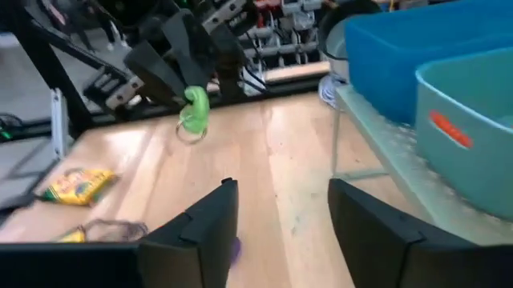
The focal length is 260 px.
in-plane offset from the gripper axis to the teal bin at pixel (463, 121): right by 9.7 cm, then up by 2.0 cm
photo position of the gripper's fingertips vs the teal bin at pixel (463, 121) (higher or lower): lower
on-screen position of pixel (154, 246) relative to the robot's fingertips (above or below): below
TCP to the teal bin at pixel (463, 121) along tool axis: 3.4 cm
